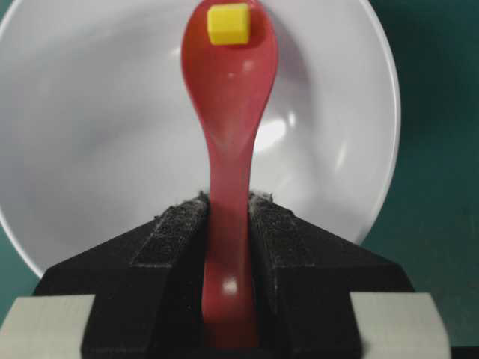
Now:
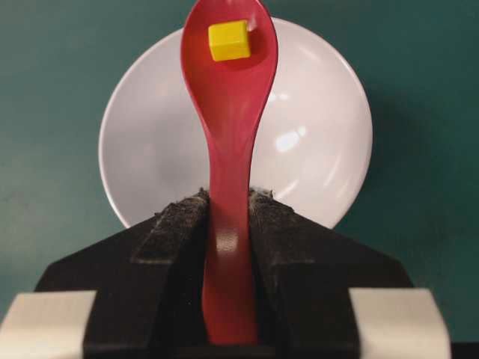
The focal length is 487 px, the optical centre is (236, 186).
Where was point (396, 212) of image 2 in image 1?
[426, 209]
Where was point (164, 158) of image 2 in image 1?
[102, 136]
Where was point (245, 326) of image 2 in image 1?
moved
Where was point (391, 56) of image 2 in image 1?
out of view
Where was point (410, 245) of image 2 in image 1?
[442, 255]
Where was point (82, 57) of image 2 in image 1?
out of view
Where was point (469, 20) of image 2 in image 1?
out of view
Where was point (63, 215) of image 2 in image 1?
out of view
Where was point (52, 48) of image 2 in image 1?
out of view
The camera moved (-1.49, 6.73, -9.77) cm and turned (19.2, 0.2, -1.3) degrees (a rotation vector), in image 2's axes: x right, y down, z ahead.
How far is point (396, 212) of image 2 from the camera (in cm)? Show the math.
Match in image 1: (426, 209)
Lens distortion: small
Without the rotation = (426, 209) rotated by (-19.2, -0.2, 1.3) degrees = (436, 386)
Shift in y = 386 − 212 = 174 px
Pixels from centre = 386 − 186 = 200 px
Depth = (focal length × move down − pixels from centre × move ahead) ÷ shift = (487 × 6.73 − 200 × (-9.77)) ÷ 174 = (3277.51 − (-1954)) ÷ 174 = 5231.51 ÷ 174 = 30.1 cm
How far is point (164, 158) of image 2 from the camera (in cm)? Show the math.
Match in image 1: (102, 136)
Lens distortion: small
Without the rotation = (102, 136) rotated by (-19.2, -0.2, 1.3) degrees = (97, 298)
Shift in y = 298 − 158 = 140 px
Pixels from centre = 298 − 186 = 112 px
Depth = (focal length × move down − pixels from centre × move ahead) ÷ shift = (487 × 6.73 − 112 × (-9.77)) ÷ 140 = (3277.51 − (-1094.24)) ÷ 140 = 4371.75 ÷ 140 = 31.2 cm
